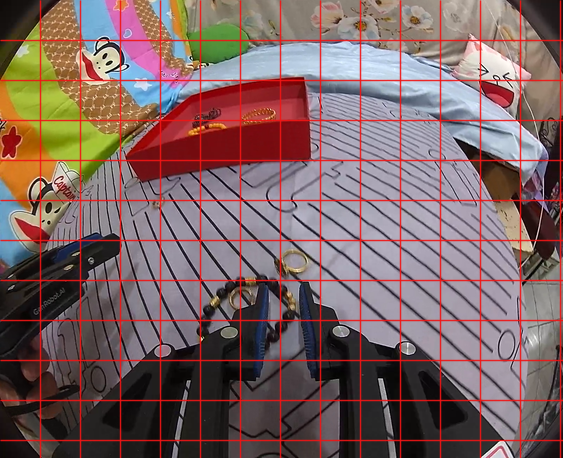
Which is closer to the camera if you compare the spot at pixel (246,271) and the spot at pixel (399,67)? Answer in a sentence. Of the spot at pixel (246,271) and the spot at pixel (399,67), the one in front from the camera's view is the spot at pixel (246,271).
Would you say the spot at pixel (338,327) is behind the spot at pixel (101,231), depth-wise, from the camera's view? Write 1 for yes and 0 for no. 0
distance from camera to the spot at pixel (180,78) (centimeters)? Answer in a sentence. Looking through the camera, the spot at pixel (180,78) is about 53.8 centimetres away.
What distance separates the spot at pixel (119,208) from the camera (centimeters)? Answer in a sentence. The camera sees the spot at pixel (119,208) at a depth of 23.4 centimetres.
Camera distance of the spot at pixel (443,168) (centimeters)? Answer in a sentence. The z-distance from the camera to the spot at pixel (443,168) is 20.4 centimetres.
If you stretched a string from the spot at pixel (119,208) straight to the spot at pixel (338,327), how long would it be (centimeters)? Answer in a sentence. The actual distance between the spot at pixel (119,208) and the spot at pixel (338,327) is close to 29.8 centimetres.
